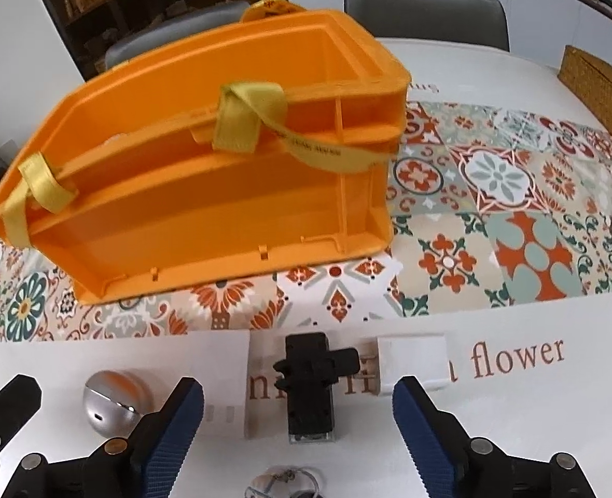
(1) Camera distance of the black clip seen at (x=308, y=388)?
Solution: About 7.0in
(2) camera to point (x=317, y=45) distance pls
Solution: About 10.1in
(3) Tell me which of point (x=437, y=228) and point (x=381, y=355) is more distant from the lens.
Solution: Point (x=437, y=228)
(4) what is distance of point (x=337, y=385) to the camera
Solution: About 7.7in
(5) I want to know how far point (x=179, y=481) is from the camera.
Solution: About 6.5in
